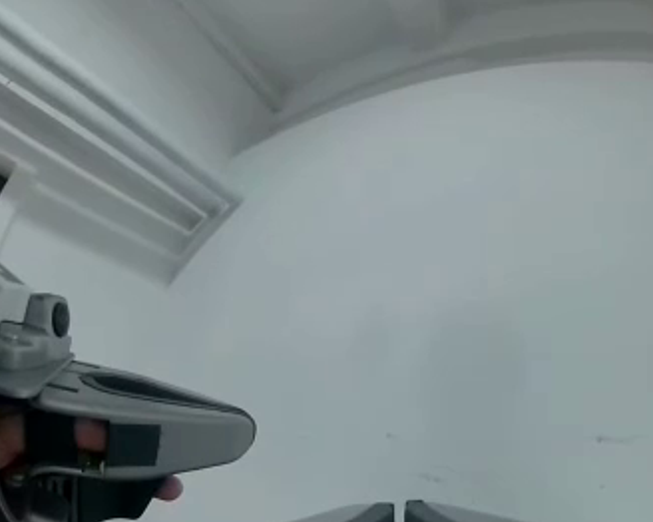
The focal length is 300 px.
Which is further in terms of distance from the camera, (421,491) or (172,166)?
(172,166)

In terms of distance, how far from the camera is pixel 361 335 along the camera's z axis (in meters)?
0.824

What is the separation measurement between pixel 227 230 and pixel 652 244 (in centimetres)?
167.1

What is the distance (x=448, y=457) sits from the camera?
0.526 m

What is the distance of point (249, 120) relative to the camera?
87.18 inches

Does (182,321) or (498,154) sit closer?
(498,154)

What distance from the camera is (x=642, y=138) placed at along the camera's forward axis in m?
0.606

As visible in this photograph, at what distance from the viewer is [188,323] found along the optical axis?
145.1cm

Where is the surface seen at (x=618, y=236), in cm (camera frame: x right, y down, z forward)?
(67.9, -11.4, 53.5)

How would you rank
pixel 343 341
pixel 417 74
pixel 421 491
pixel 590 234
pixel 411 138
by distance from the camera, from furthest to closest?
pixel 417 74
pixel 411 138
pixel 343 341
pixel 590 234
pixel 421 491

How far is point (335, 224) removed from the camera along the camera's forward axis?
1115 mm

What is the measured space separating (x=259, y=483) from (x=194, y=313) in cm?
89.2

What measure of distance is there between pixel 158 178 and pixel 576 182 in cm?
173.8

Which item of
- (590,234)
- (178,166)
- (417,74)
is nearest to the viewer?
(590,234)

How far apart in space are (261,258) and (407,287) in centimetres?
68.8

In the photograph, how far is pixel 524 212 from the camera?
71.5 centimetres

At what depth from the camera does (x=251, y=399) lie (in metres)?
0.965

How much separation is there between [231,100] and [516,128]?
6.148 ft

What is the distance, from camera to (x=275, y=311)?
1.085 m

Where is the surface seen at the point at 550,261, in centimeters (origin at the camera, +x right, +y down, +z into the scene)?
(52.7, -2.8, 61.0)

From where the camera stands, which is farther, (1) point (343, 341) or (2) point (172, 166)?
(2) point (172, 166)

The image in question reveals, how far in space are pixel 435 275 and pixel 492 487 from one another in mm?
548

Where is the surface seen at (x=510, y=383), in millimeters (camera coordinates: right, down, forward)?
(397, 250, 530)
